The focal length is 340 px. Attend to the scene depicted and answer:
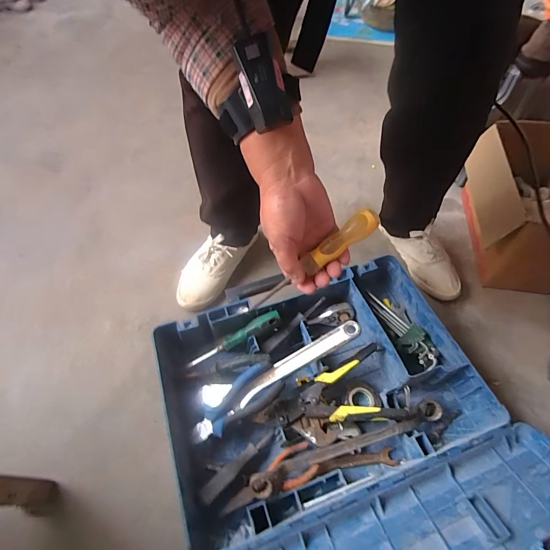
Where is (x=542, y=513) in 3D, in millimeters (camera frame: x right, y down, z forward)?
(308, 274, 387)

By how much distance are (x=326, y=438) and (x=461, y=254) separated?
51.5cm

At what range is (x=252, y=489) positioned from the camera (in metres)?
0.459

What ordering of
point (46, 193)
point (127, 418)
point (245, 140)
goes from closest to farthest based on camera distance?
1. point (245, 140)
2. point (127, 418)
3. point (46, 193)

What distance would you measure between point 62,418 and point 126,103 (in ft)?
3.639

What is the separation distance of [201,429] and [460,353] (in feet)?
1.385

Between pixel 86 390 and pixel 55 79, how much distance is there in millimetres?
1376

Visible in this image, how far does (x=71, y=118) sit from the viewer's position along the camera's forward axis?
1210 millimetres

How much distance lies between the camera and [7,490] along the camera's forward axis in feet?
1.382

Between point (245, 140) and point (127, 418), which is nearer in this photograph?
point (245, 140)

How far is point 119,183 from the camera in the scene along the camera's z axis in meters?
0.871

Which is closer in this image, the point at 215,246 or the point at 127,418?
the point at 127,418

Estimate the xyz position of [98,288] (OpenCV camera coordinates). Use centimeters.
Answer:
(-37.0, 2.9, 70.6)

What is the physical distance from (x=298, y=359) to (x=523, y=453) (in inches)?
12.73

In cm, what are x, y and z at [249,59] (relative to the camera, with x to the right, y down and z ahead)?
(-2.0, -17.5, 27.3)

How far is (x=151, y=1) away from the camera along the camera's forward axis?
0.281 m

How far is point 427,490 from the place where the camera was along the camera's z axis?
420 millimetres

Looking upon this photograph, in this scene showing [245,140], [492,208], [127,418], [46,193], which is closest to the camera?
[245,140]

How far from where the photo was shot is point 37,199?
864 mm

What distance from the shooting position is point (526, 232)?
1.901ft

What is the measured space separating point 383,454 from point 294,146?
46.2 cm

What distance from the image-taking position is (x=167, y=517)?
1.565 feet

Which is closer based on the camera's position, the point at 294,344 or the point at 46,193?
the point at 294,344
